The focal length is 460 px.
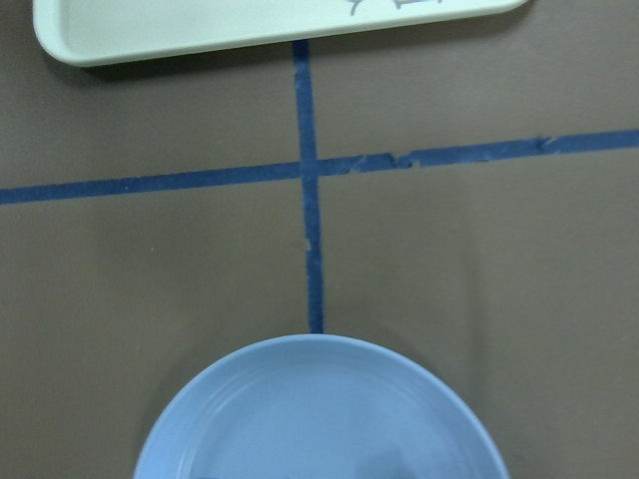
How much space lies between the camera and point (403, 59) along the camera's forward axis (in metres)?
0.269

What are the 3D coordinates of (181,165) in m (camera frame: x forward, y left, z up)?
(0.283, 0.086, 0.045)

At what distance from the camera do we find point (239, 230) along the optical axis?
0.276 metres

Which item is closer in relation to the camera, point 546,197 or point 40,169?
point 546,197

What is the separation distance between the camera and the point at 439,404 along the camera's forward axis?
0.238 metres

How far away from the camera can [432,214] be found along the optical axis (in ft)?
0.859

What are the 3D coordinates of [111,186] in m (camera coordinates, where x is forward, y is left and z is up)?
(0.289, 0.131, 0.032)

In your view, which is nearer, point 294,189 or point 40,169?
point 294,189

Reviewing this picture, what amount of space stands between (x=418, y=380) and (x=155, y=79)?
23.7 cm

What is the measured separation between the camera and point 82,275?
287mm

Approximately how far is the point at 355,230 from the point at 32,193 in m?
0.209

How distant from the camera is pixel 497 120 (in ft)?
0.854

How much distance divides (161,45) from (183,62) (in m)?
0.017

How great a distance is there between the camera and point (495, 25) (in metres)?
0.264

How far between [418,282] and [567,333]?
0.083 m

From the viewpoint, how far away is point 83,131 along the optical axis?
29.3cm

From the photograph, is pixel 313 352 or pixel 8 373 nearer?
pixel 313 352

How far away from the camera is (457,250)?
259 mm

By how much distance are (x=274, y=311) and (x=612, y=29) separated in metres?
0.247

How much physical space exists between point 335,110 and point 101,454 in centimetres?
25.1

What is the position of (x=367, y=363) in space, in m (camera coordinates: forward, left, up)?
(0.247, -0.025, -0.067)
